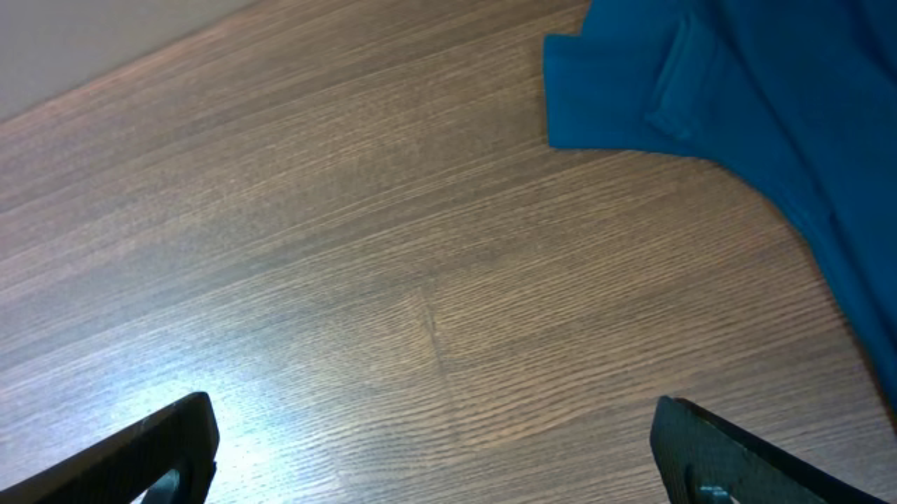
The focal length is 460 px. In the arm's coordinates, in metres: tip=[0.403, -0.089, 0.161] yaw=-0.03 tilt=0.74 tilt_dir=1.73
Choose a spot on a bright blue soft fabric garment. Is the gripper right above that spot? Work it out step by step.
Bright blue soft fabric garment: at (749, 84)
Where the gripper would land: (496, 401)
Offset right in the image: about 0.158 m
Offset up in the image: about 0.181 m
Image right, in the arm's axes = (cos(yaw), sin(yaw)) = (cos(-0.03), sin(-0.03)) = (1.000, -0.030)
Image up, in the arm's axes = (-sin(yaw), cos(yaw)) = (0.030, 1.000)
Move = offset right * image right + offset up * image up = 0.158 * (1.000, -0.030) + 0.181 * (0.030, 1.000) = (0.163, 0.176) m
Goal = tip + move = (0.403, -0.089) + (0.163, 0.176) = (0.566, 0.087) m
Distance to move = sqrt(0.163^2 + 0.176^2) = 0.240 m
Lined up (within 0.02 m)? 0.240 >= 0.02, so no
